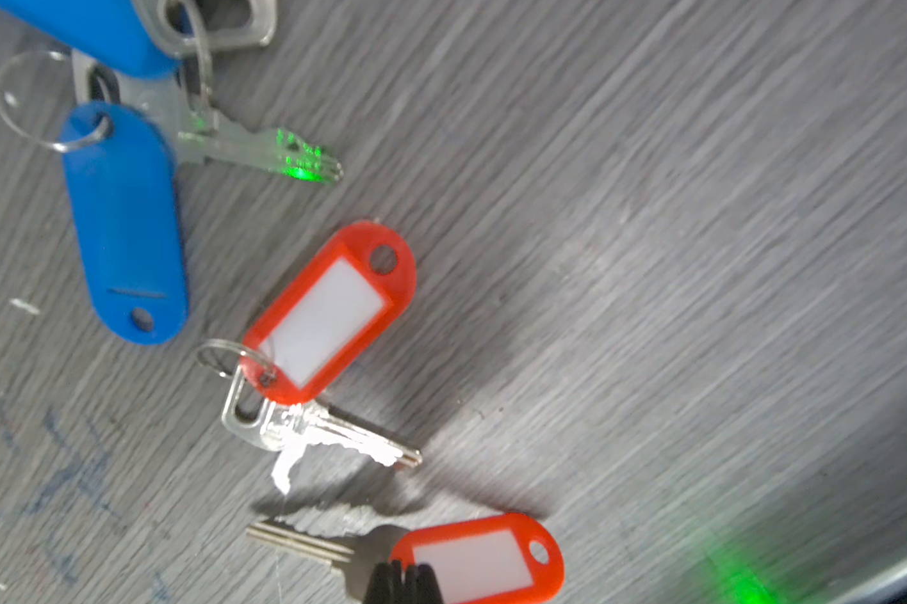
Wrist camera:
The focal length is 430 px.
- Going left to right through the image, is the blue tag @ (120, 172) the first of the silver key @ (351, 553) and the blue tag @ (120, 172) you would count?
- Yes
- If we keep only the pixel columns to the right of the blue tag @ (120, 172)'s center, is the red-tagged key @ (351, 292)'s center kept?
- Yes
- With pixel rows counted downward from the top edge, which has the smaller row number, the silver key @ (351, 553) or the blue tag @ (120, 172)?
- The blue tag
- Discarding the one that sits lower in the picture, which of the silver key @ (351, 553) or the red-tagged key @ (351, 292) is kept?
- The red-tagged key
